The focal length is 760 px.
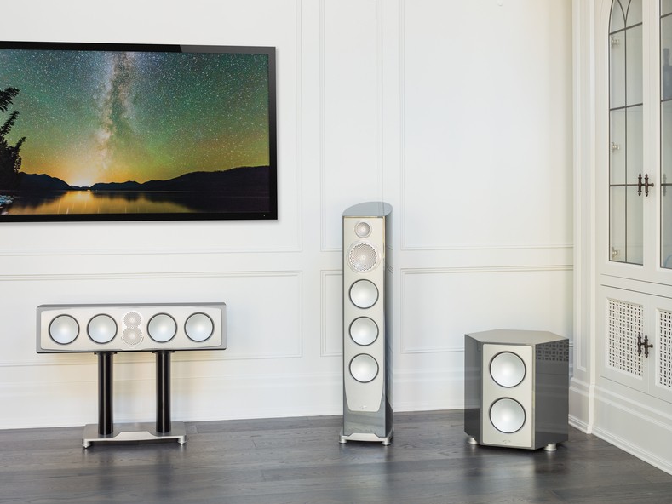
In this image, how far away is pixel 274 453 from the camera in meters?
3.62

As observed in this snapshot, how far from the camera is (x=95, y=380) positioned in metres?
4.12

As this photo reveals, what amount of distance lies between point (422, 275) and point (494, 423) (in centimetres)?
106

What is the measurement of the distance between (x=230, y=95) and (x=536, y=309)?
218 cm

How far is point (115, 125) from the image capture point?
13.3 feet

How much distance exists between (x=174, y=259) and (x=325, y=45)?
4.81 feet

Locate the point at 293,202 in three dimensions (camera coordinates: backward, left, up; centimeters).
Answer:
(-427, 24, 28)

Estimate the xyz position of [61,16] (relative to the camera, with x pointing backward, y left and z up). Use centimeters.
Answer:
(-400, 146, 125)

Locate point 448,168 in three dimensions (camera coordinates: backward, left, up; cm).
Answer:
(-441, -65, 48)

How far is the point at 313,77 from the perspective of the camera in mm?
4253

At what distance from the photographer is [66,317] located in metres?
3.74

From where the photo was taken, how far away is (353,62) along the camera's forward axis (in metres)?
4.29

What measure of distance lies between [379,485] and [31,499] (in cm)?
142

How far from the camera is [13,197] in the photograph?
4.00 meters

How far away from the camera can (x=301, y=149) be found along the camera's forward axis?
4260mm

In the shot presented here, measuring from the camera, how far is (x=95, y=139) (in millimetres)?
4026

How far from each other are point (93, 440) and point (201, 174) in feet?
4.88

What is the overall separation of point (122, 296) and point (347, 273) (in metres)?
1.30
